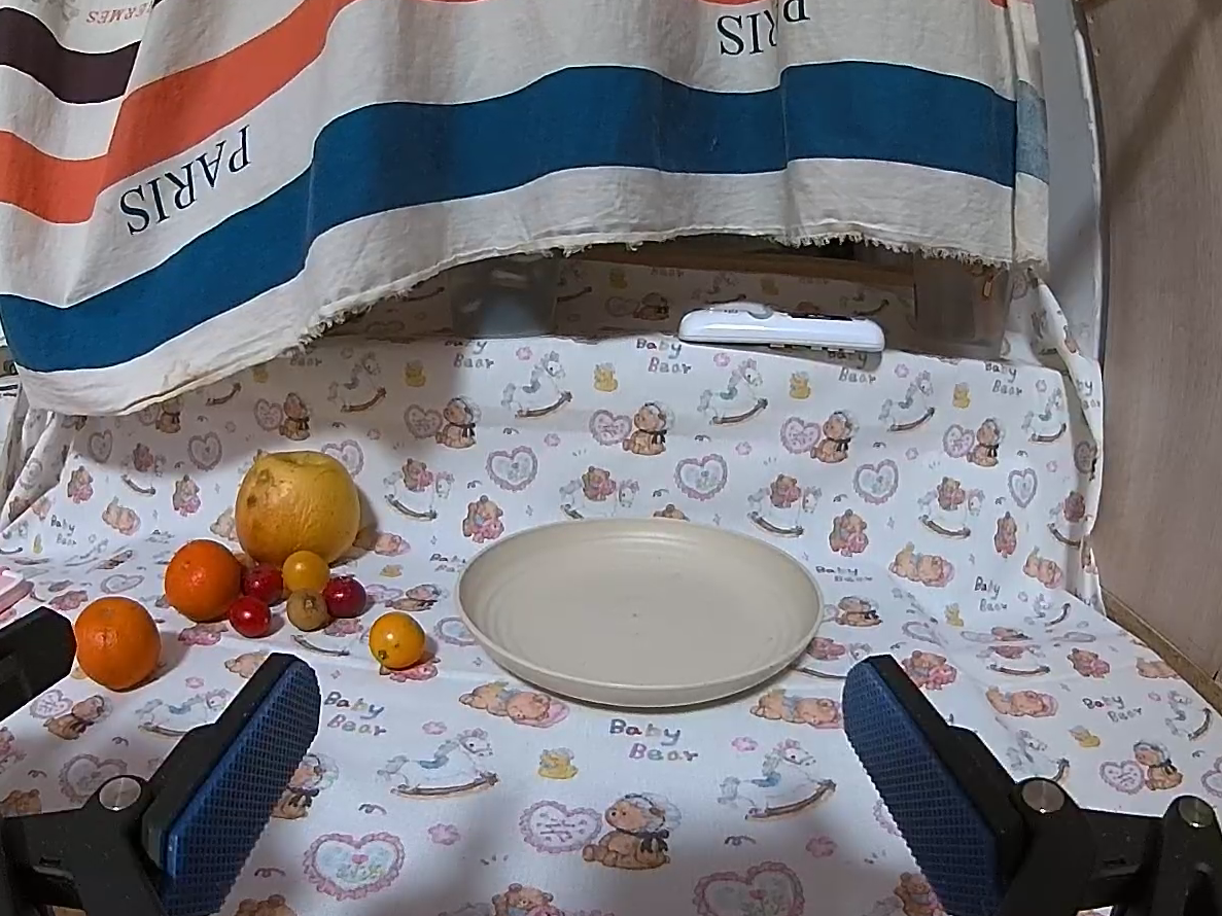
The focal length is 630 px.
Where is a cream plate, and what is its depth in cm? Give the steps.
Position in the image: (642, 614)
Endpoints: (463, 618), (821, 609)
Size in pixels = √((821 - 463)² + (618 - 609)²) = 358 px
Physical size ≈ 18.5 cm
Distance = focal length · physical size / size in pixels = 630 · 18.5 / 358 = 32.6 cm
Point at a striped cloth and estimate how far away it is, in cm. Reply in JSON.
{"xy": [276, 53], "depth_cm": 33.2}
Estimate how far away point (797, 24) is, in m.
0.307
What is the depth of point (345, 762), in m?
0.226
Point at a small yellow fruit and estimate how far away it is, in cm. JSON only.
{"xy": [396, 642], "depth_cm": 28.8}
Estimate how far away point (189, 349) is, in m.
0.377
